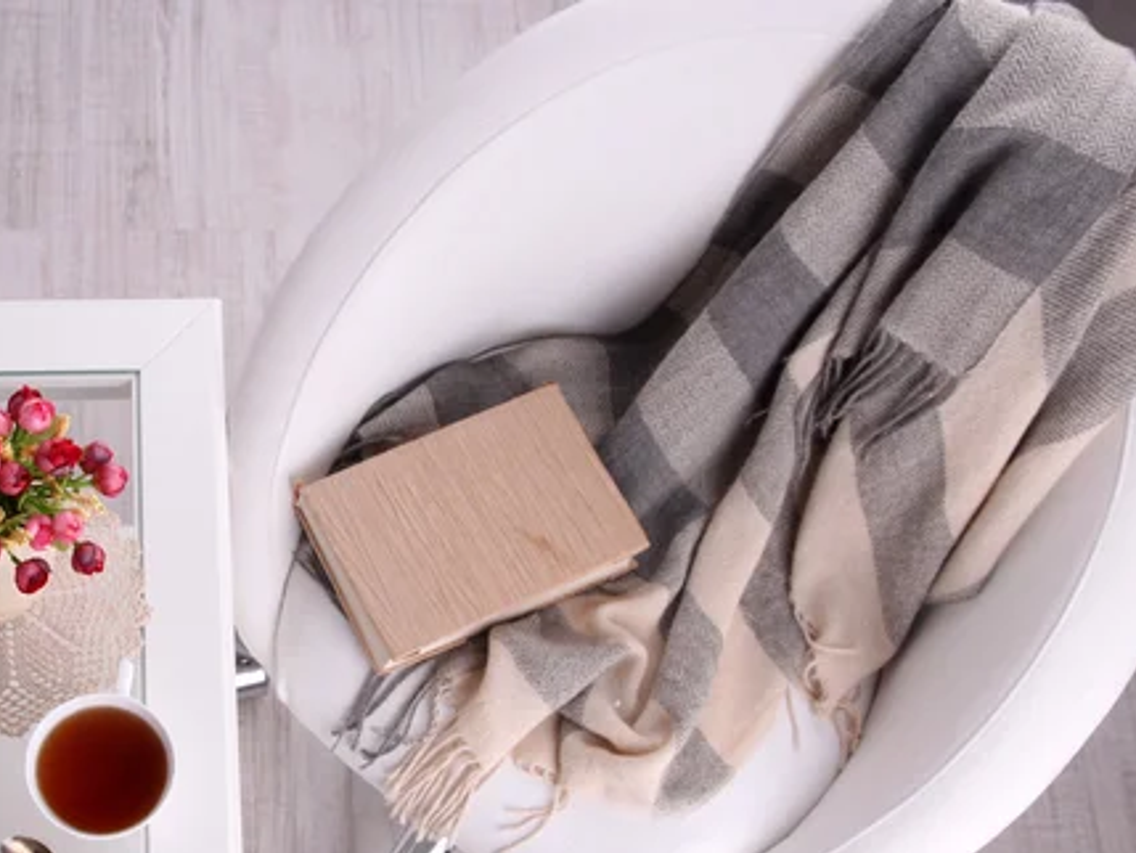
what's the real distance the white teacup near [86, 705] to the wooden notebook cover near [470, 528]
0.3 metres
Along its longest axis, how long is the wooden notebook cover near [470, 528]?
0.2 metres
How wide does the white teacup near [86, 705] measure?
0.1 metres
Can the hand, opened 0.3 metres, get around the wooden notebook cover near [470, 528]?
yes
